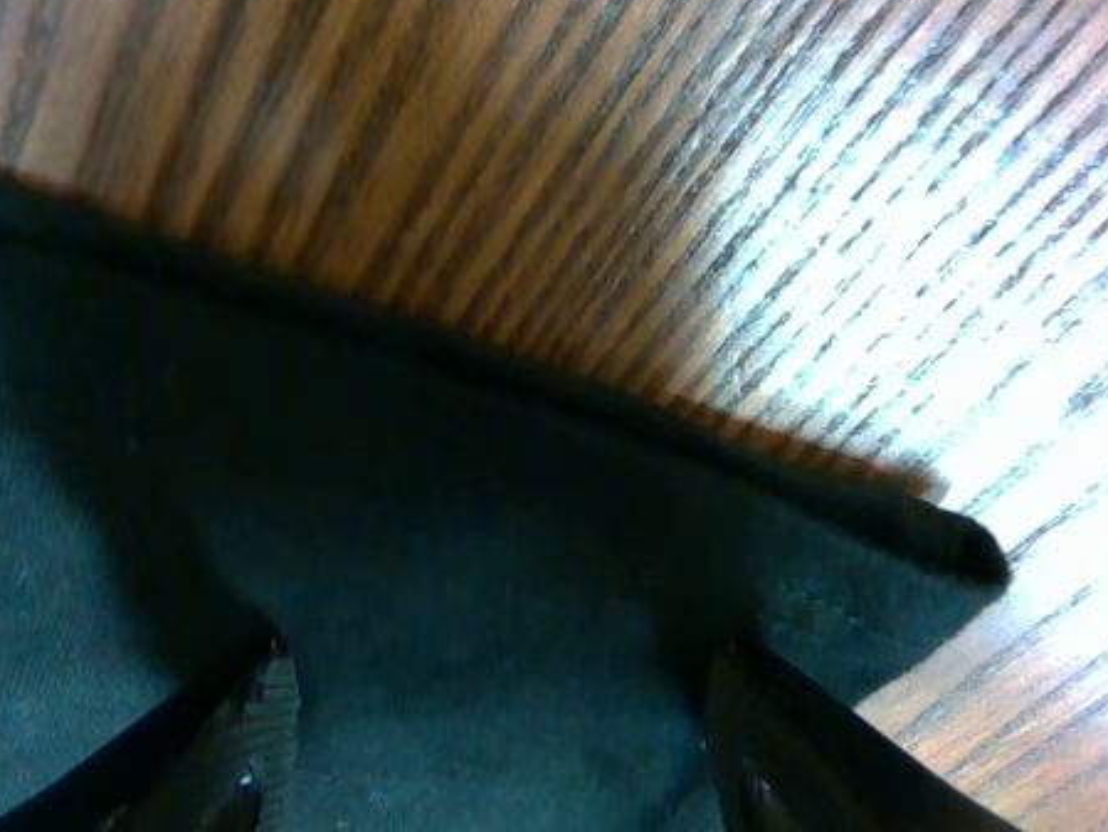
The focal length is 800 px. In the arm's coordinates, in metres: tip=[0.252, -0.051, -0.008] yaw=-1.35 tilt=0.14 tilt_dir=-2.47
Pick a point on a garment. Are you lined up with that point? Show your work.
Garment: at (102, 460)
Going straight down, the gripper lands at: (497, 678)
Gap right in the image ~ -0.037 m
Gap up in the image ~ 0.034 m
Image right, in the arm's axes = (cos(yaw), sin(yaw)) = (cos(-1.35), sin(-1.35)) = (0.219, -0.976)
Image up, in the arm's axes = (-sin(yaw), cos(yaw)) = (0.976, 0.219)
Move = gap right * image right + gap up * image up = -0.037 * (0.219, -0.976) + 0.034 * (0.976, 0.219) = (0.025, 0.044) m
Goal = tip + move = (0.252, -0.051) + (0.025, 0.044) = (0.277, -0.007) m
Length of the move = sqrt(0.025**2 + 0.044**2) = 0.051 m
Lined up (within 0.02 m)? 0.051 >= 0.02, so no
